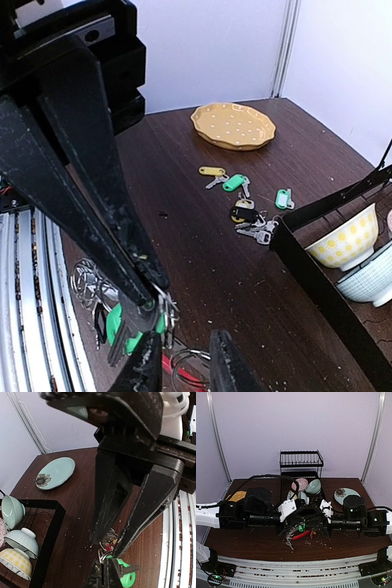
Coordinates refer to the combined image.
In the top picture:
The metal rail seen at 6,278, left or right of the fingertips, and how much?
The off-center distance of the metal rail seen at 6,278 from the gripper centerline is 24.9 cm to the left.
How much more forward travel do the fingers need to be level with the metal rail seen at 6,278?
Along the tool axis, the metal rail seen at 6,278 sits beyond the tool tip by 19.1 cm.
